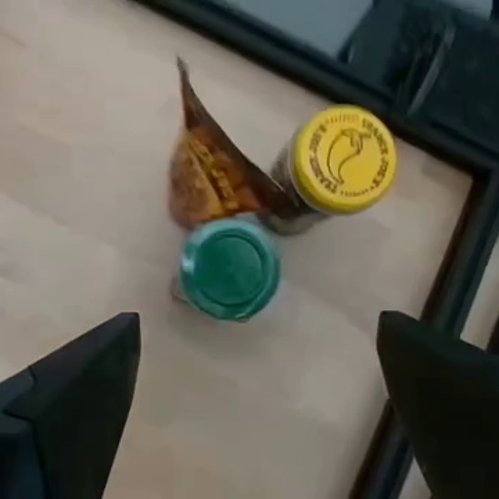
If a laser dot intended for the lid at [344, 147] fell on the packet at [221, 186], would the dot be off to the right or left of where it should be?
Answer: left
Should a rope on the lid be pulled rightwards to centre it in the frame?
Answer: no
